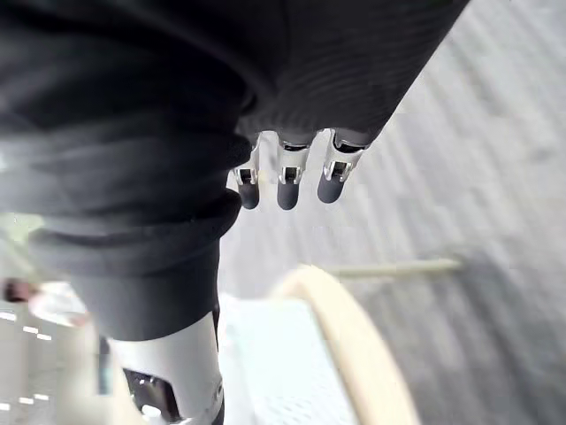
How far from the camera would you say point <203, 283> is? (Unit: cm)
Its depth is about 7.1 centimeters.
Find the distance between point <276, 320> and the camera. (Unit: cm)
Somewhere near 40.1 centimeters.
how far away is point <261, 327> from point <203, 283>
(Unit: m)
approx 0.341 meters
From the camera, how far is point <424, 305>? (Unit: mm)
I'd say 703 millimeters.
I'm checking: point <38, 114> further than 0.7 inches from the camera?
yep
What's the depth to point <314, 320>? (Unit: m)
About 0.424 meters from the camera.
